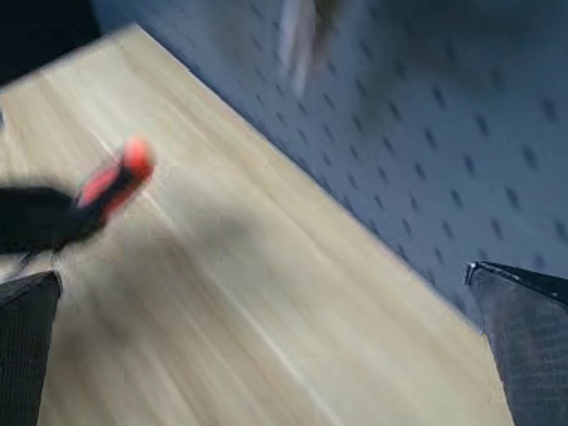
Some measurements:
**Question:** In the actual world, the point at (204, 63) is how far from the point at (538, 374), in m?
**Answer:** 0.43m

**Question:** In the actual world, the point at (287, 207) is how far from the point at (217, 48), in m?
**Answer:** 0.13m

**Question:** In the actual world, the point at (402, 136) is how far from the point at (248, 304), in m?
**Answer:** 0.14m

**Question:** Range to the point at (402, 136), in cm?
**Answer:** 31cm

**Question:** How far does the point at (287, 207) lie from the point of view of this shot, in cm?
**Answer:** 41cm

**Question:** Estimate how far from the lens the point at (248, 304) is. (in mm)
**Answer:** 364mm

